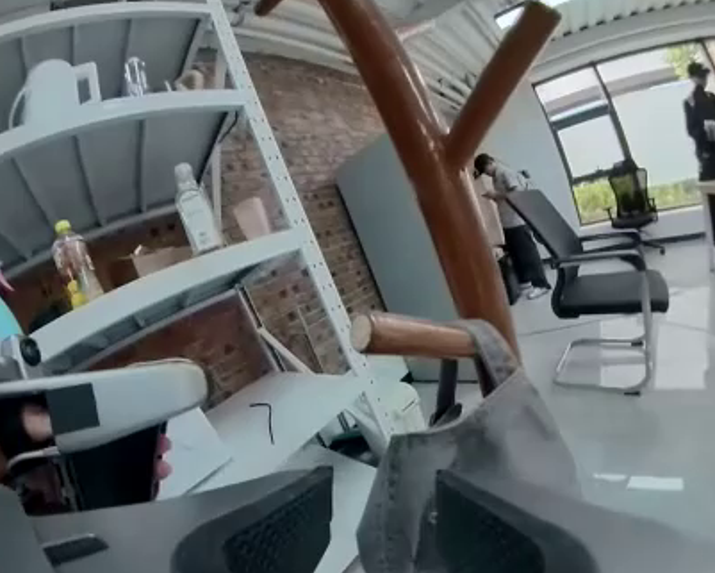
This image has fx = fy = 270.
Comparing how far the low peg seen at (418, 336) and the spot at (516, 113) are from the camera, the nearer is the low peg seen at (418, 336).
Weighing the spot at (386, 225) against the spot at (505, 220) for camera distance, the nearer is the spot at (386, 225).
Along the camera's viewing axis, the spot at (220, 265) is 1.8 ft out.
